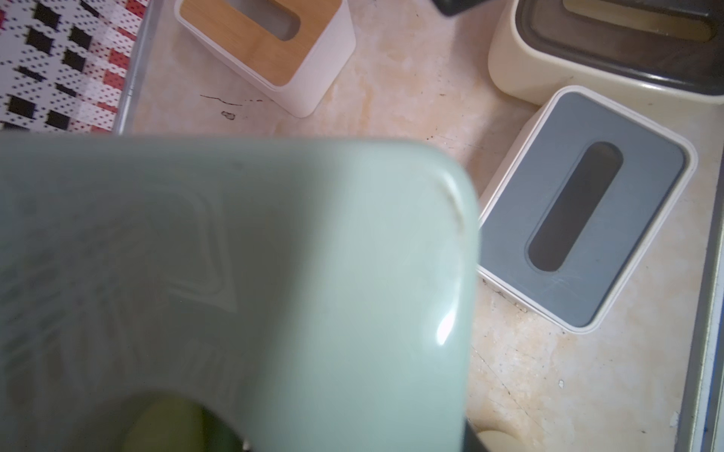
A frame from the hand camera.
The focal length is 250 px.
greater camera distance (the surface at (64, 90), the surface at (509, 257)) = The surface at (64, 90)
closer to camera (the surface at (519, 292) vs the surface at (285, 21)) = The surface at (519, 292)
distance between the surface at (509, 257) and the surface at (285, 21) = 318 mm
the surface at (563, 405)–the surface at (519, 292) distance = 146 mm
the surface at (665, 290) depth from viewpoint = 256 mm
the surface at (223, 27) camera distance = 281 mm
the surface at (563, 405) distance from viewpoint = 262 mm
